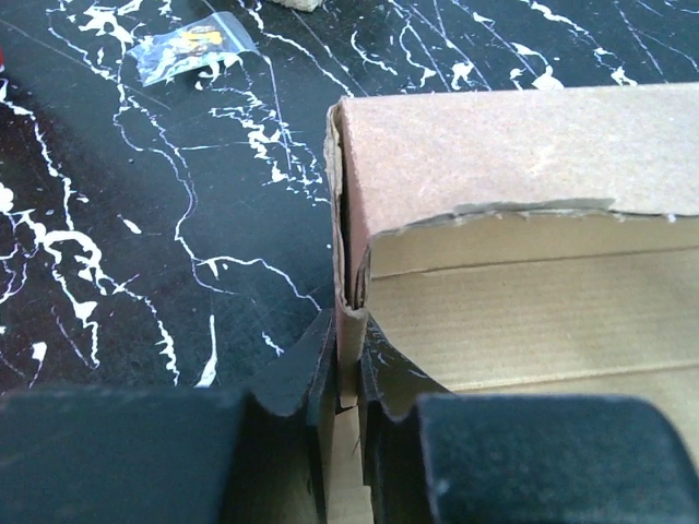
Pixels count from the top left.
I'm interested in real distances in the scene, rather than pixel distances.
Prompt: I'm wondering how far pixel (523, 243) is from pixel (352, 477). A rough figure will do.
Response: 0.11 metres

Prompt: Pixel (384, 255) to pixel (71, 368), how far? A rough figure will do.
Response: 0.13 metres

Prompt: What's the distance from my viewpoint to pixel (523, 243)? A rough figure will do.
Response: 0.17 metres

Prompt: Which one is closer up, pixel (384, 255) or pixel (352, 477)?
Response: pixel (352, 477)

